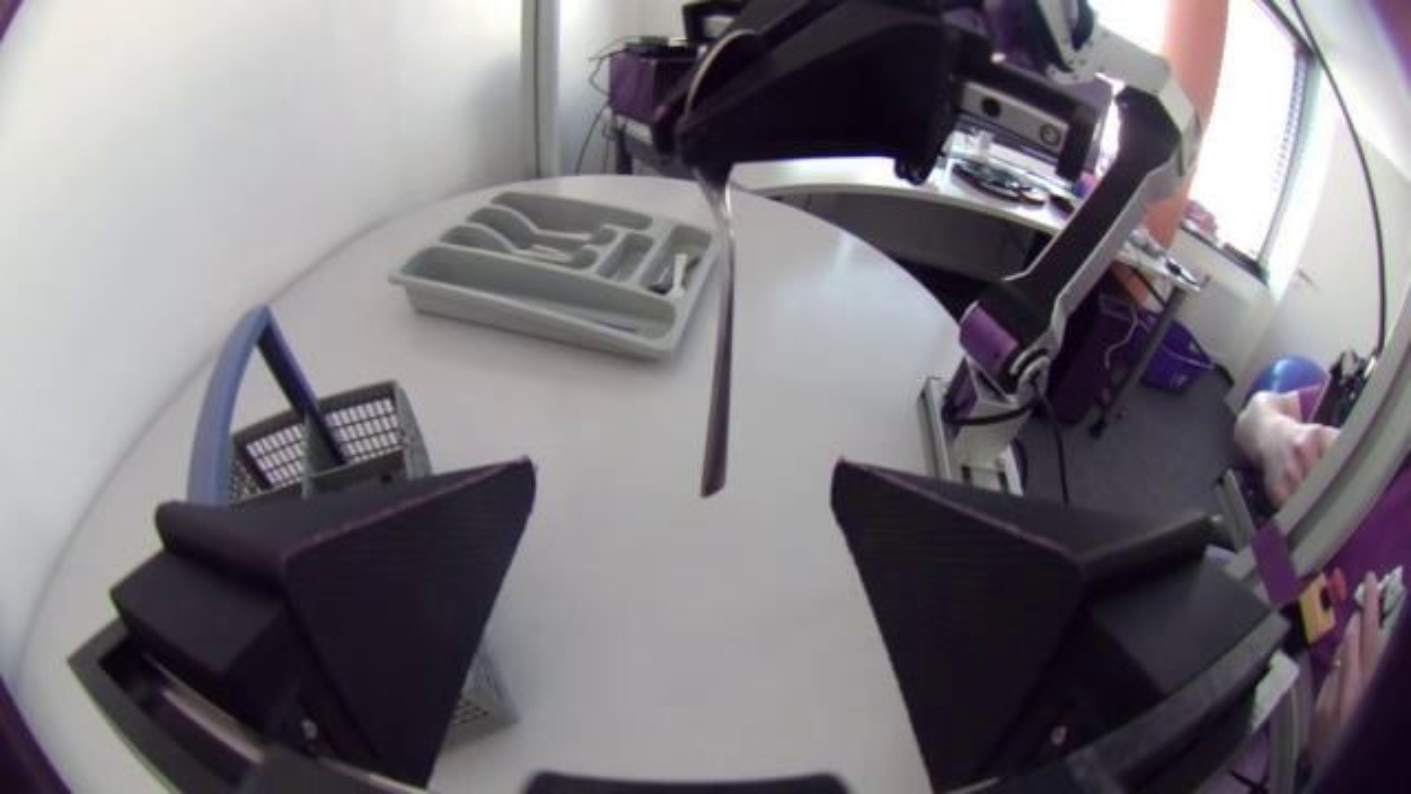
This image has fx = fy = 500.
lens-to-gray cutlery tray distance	55.8 cm
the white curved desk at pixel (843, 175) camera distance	110.2 cm
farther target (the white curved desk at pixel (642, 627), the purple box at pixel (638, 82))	the purple box
